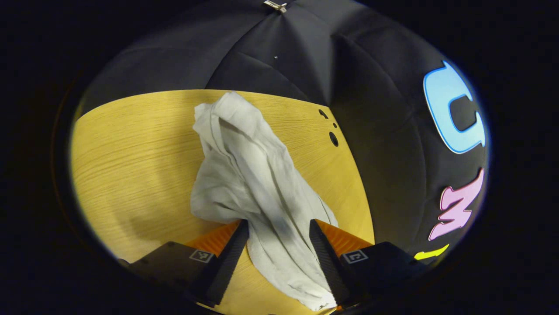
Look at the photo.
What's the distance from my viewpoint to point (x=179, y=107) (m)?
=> It's 0.117 metres away.
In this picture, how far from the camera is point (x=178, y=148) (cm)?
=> It's about 11.0 centimetres away.
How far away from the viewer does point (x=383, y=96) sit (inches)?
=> Its depth is about 12.6 inches.
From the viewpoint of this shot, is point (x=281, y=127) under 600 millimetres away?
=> yes
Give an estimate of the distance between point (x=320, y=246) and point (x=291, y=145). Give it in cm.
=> roughly 18.9 centimetres
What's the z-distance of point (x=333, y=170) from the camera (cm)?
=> Estimated at 33.1 centimetres.
